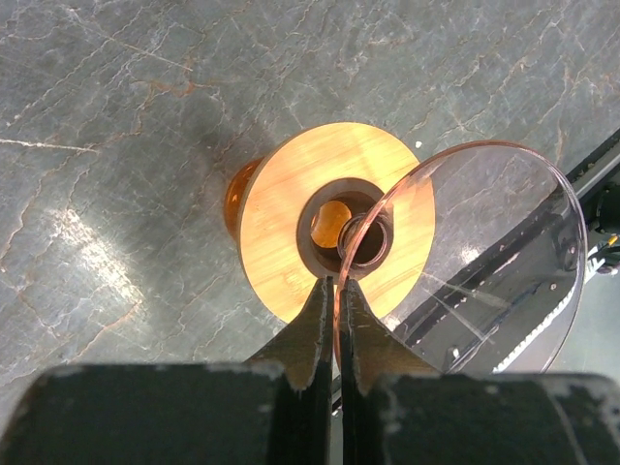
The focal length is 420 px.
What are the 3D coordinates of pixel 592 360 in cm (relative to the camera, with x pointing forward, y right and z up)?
(58.8, 42.1, -19.2)

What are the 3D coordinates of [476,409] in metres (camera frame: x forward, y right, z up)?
(0.031, 0.013, -0.013)

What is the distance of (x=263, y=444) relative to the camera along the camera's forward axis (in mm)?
32

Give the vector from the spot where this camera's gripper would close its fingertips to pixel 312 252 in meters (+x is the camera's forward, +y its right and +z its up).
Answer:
(0.079, -0.008, 0.008)

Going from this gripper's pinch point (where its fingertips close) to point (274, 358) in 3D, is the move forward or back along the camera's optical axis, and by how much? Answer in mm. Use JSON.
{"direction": "back", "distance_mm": 70}

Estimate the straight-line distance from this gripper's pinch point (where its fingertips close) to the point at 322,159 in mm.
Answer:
91

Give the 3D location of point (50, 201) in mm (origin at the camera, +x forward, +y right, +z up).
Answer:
(303, -179, 22)

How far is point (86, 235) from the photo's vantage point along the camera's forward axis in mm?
315

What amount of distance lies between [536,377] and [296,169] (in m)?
0.19

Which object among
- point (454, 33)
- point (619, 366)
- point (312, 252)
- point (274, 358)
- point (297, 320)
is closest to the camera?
point (274, 358)

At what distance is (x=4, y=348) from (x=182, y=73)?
0.767ft

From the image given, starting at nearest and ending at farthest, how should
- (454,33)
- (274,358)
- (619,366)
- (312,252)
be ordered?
(274,358)
(312,252)
(454,33)
(619,366)

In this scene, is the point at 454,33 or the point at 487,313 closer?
the point at 487,313

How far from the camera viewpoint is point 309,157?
8.52 inches

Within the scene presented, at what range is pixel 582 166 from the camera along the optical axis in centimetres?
50.4

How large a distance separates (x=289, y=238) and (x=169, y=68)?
17.9 centimetres

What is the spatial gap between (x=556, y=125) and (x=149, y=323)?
0.48 meters

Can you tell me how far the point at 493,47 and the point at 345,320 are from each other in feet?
1.38

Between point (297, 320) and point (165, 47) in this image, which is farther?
point (165, 47)

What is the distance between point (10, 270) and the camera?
30.2 centimetres

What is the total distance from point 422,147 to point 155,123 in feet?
0.80

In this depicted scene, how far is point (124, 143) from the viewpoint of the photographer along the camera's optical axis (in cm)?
31.2

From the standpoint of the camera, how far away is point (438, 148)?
0.41m

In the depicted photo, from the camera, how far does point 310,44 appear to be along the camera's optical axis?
1.141 ft

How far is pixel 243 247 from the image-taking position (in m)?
0.21

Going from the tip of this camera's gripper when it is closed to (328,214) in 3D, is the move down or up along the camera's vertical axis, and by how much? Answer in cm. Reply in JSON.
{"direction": "up", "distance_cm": 2.9}

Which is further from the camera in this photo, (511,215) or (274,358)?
(511,215)
